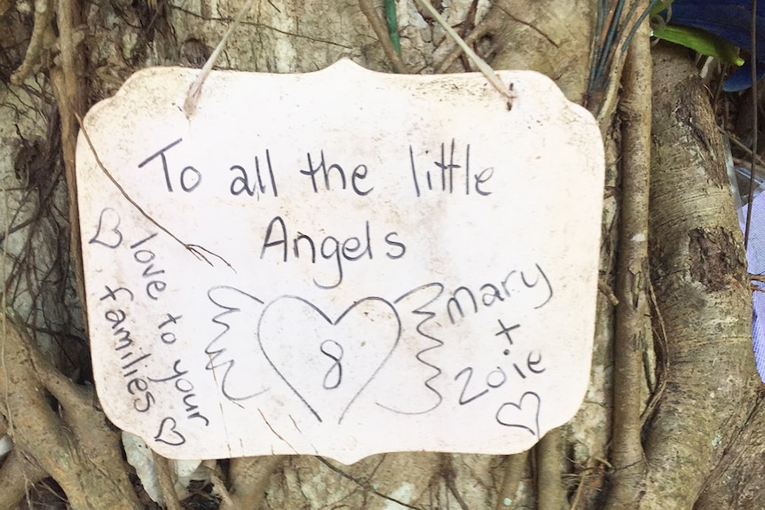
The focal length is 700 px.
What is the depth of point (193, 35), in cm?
25.4
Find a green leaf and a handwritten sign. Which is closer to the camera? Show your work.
Green leaf: pixel (700, 43), depth ≈ 31.8 cm
Handwritten sign: pixel (340, 260), depth ≈ 24.3 cm
Compare the depths: 24.3 < 31.8
Closer: handwritten sign
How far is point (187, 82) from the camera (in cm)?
23.1
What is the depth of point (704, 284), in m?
0.30
